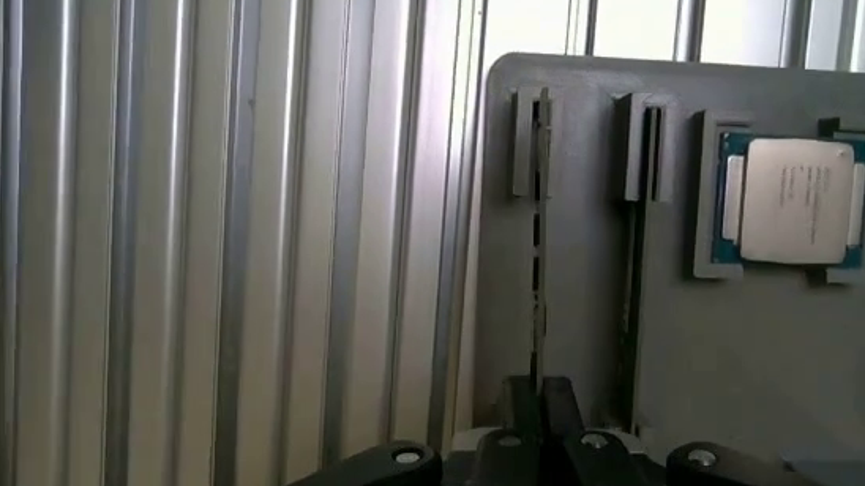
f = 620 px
**will need to grip the processor chip at [799, 179], how wide is it
(in inches)**
Maybe 1.6 inches.

**What's the depth to the processor chip at [799, 179]? (in inches)**
Roughly 8.4 inches from the viewpoint.

